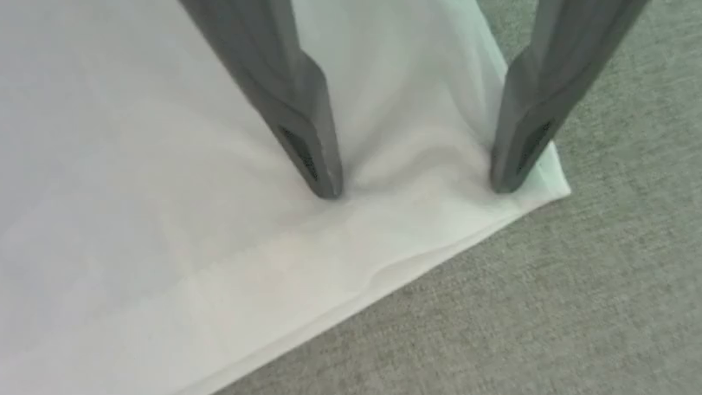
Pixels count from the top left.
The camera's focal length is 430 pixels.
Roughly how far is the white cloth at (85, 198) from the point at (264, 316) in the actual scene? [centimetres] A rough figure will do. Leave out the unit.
5
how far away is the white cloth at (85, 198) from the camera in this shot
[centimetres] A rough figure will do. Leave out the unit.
10
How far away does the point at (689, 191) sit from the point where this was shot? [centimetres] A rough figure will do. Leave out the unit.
10
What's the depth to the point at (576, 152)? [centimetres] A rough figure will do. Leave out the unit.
10
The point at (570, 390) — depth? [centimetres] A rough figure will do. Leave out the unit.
9
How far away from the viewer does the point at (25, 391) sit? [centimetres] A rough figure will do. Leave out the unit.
9
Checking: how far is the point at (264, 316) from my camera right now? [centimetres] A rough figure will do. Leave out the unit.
9
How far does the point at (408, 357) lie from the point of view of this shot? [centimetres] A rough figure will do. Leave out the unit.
9
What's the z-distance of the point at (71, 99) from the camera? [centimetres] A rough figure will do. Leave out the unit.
10
